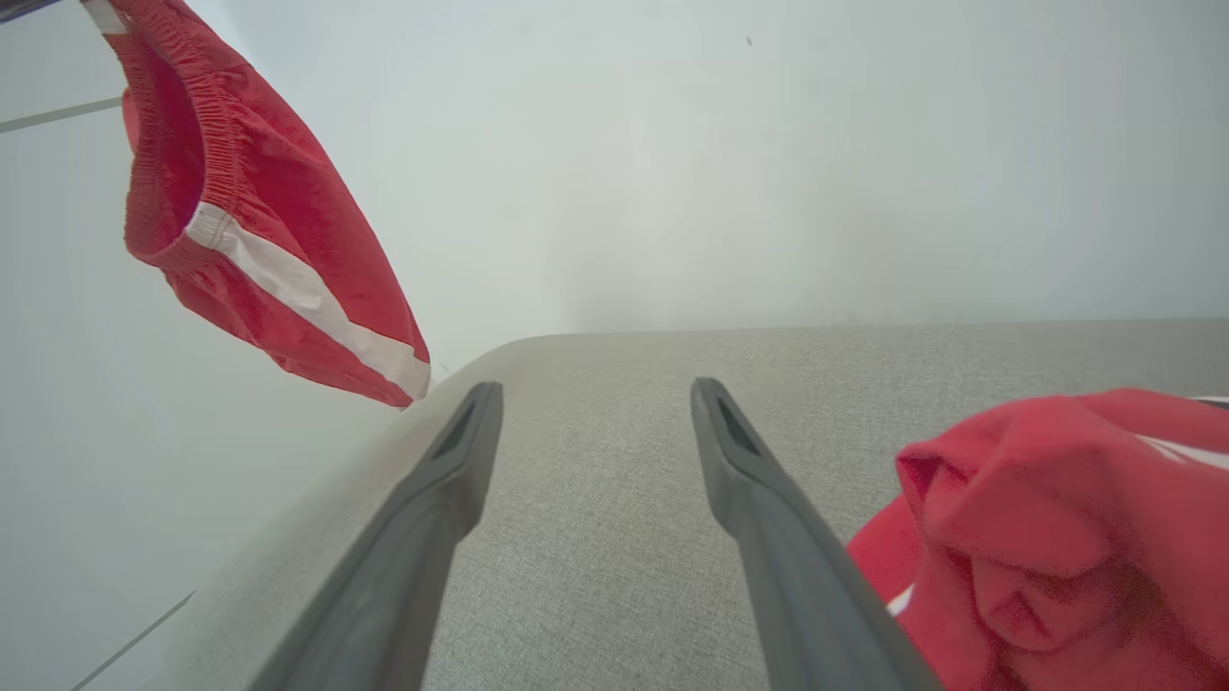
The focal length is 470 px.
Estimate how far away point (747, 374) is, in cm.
37.9
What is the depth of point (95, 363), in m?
0.76
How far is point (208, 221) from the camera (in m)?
0.28
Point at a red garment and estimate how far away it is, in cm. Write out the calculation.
Position in the image: (250, 226)
Endpoints: (167, 278), (315, 140)
Size in pixels = sqrt((315 - 167)**2 + (278 - 140)**2) = 202 px
True size ~ 13.6 cm
Distance from the camera = focal length * true size / size in pixels = 470 * 13.6 / 202 = 31.6 cm
